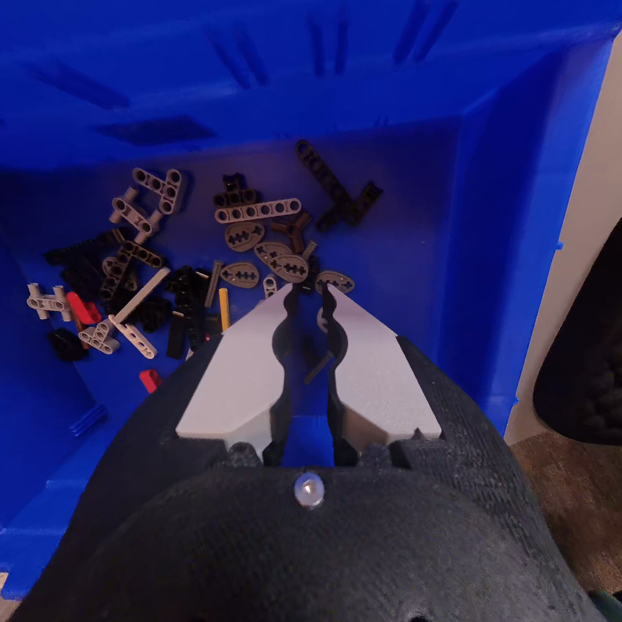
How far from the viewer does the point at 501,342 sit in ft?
0.372

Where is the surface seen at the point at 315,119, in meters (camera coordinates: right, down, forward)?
(0.002, -0.080, 0.109)

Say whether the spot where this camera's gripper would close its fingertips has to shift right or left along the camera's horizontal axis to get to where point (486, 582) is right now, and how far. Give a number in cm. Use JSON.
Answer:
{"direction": "right", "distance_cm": 2.7}

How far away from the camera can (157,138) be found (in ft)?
0.371

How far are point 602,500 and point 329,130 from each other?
6.426ft

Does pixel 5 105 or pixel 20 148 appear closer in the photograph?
pixel 5 105

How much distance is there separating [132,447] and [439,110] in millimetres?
160

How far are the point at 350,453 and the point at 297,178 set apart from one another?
6.60 inches

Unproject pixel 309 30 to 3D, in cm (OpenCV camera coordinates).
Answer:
(0.0, -6.5, 6.1)

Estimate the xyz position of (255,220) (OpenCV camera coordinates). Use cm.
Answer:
(-3.1, -5.0, 14.4)

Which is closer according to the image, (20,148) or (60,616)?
(60,616)

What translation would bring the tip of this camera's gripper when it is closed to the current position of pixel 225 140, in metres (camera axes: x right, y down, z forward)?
(-0.040, -0.066, -0.030)

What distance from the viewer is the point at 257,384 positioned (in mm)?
76

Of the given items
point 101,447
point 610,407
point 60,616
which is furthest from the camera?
point 101,447

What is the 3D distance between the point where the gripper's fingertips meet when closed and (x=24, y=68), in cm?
12.2

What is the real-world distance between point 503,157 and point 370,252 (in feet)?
0.221

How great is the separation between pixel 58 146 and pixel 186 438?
0.137 m

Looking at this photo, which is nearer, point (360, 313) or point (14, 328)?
point (360, 313)

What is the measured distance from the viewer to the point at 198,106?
3.54 inches

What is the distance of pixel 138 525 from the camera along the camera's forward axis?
0.148ft

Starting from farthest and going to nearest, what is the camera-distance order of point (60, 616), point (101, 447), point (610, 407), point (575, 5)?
point (101, 447) > point (610, 407) > point (575, 5) > point (60, 616)

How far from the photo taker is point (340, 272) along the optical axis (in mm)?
154

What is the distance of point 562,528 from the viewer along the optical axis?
1272mm

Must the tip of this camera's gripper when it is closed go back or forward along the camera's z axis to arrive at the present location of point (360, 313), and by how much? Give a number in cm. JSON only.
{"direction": "back", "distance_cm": 4.5}

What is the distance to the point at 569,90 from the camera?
7.7 centimetres

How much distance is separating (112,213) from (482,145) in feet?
0.605

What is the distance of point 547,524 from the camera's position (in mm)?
1265
